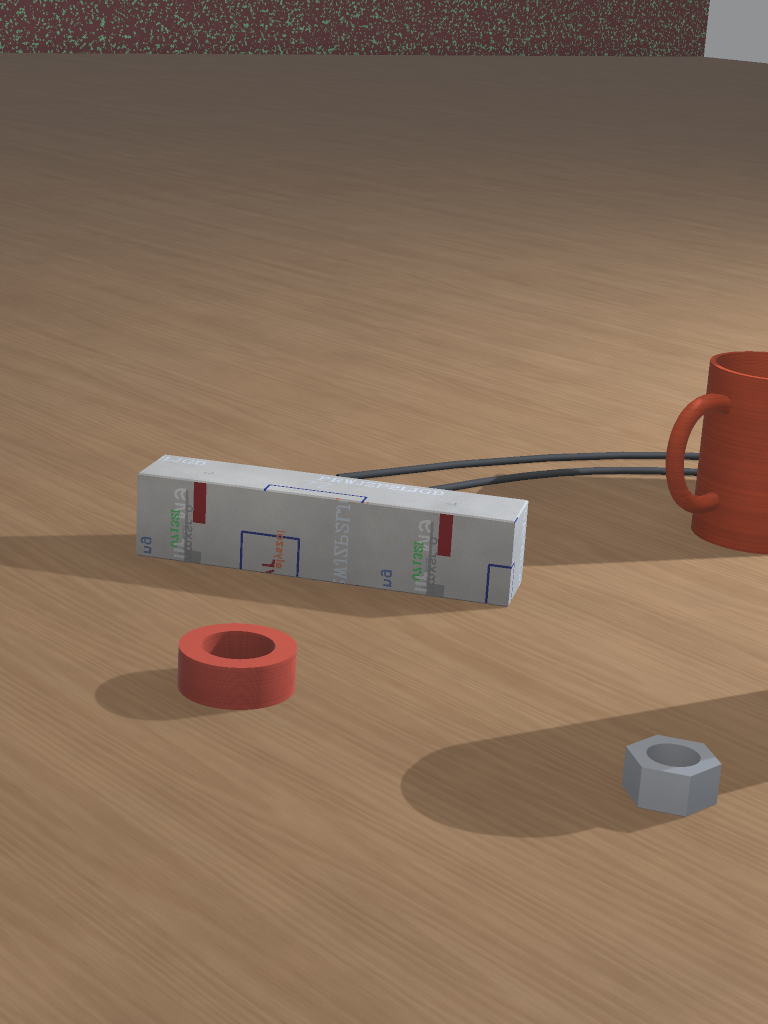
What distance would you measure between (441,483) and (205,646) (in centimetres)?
33.4

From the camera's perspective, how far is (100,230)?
6.248 feet

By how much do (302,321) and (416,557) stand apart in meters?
0.660

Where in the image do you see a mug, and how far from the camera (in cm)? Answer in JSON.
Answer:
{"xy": [727, 454], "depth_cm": 97.3}

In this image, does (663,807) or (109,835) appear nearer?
(109,835)

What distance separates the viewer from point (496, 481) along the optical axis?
107.6 centimetres

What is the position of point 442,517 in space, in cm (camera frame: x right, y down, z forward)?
(2.9, 0.3, 87.1)

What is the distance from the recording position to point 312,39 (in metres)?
5.082

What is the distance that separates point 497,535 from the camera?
867mm

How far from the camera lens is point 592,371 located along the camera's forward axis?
4.553 feet

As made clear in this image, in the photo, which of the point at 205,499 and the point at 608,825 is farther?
the point at 205,499

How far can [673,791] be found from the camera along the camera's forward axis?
67.0 cm

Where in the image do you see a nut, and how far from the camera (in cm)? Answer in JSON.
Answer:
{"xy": [671, 775], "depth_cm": 66.9}

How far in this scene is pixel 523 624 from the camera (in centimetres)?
85.5

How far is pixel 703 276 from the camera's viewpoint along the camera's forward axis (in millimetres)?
1841

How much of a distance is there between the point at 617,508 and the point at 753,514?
9.7 centimetres

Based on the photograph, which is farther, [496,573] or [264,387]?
[264,387]

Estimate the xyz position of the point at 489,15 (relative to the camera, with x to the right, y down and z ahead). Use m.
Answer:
(0.328, -1.542, 5.521)

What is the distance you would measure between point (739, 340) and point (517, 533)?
72.1 cm
